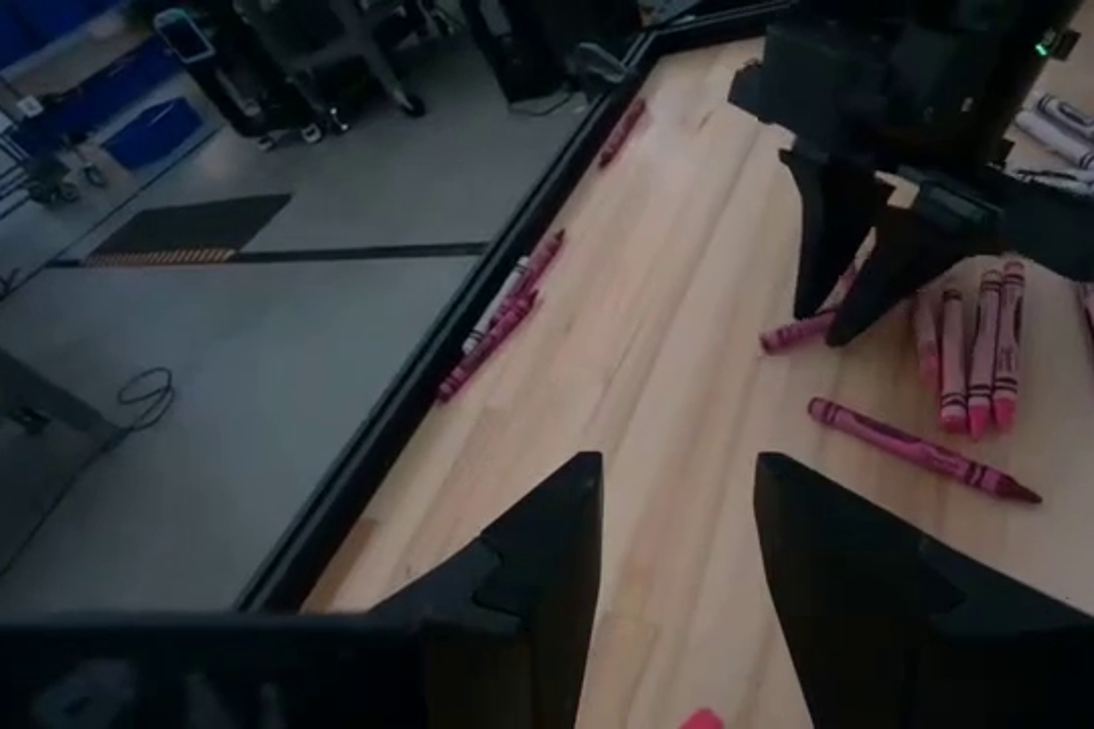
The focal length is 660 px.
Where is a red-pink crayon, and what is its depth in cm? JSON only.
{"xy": [900, 444], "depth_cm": 25.8}
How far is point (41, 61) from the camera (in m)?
4.28
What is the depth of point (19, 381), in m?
2.02
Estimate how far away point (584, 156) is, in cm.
50.9
